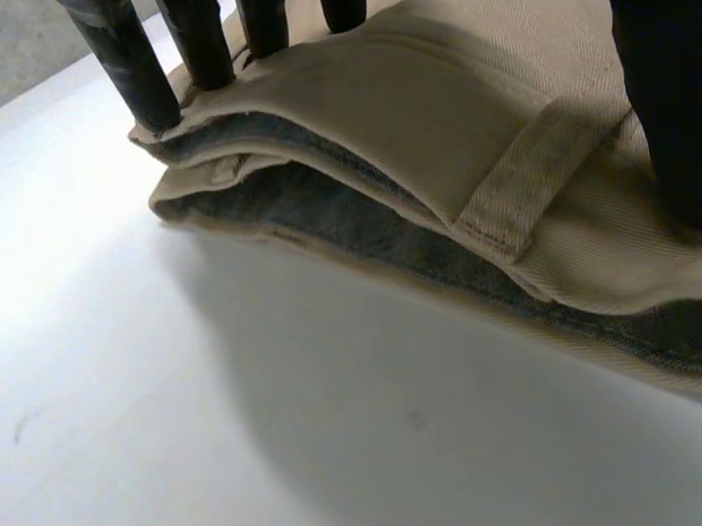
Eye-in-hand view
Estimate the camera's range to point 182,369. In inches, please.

roughly 10.7 in

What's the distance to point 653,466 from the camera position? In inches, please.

roughly 7.7 in

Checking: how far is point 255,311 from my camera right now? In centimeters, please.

roughly 28.6 cm

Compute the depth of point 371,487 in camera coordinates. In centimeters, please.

roughly 21.6 cm

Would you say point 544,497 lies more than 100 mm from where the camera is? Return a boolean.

true

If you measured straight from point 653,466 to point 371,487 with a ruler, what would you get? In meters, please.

roughly 0.110 m

